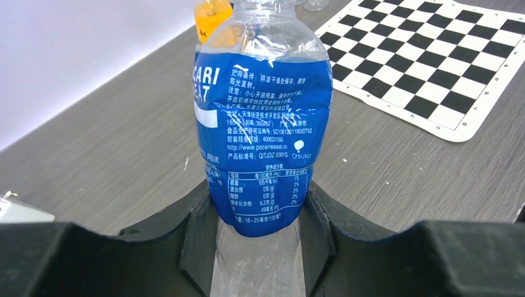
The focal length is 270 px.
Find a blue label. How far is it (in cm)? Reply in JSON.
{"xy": [263, 98], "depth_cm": 9.3}
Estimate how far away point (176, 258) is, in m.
0.07
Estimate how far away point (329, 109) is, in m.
0.11
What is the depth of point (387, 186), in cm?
34.6
